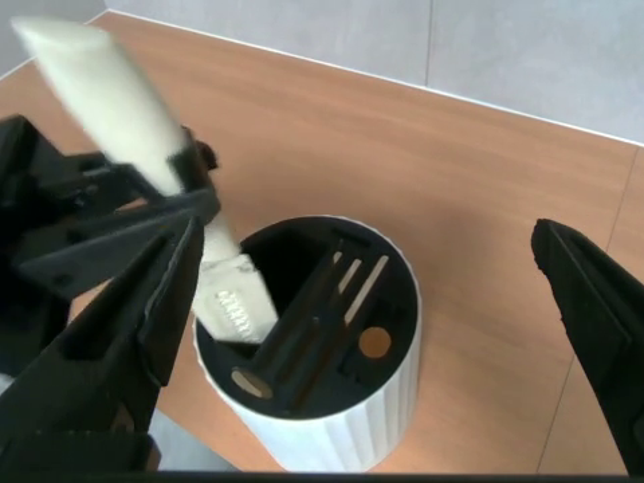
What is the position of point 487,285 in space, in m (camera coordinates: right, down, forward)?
(0.193, 0.051, 0.505)

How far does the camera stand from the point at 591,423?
40.8 cm

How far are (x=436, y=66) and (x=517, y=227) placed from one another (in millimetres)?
299

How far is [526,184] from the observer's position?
580 millimetres

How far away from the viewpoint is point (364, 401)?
0.806 ft

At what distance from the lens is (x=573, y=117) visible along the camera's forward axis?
24.27 inches

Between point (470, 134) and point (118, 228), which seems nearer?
point (118, 228)

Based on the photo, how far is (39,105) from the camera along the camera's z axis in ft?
2.880

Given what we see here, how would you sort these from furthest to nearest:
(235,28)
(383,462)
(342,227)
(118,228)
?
(235,28) → (383,462) → (342,227) → (118,228)

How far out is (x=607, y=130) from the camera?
60.2 centimetres

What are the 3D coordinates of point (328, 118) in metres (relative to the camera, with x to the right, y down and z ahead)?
(0.011, -0.201, 0.721)

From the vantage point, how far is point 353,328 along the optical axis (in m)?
0.269

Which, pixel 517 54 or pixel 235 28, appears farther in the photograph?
pixel 235 28

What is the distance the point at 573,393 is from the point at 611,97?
0.398 m

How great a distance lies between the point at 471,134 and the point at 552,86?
0.124 meters

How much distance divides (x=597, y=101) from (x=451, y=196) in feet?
0.785

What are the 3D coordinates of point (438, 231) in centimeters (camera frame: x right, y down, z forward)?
(14.9, -1.3, 55.7)

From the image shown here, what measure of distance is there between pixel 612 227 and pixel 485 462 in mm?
328

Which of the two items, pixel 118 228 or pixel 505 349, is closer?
pixel 118 228

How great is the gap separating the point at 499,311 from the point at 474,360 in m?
0.066

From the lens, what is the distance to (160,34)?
37.87 inches

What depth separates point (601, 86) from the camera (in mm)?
565

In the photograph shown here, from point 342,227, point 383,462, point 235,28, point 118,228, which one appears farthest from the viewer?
point 235,28
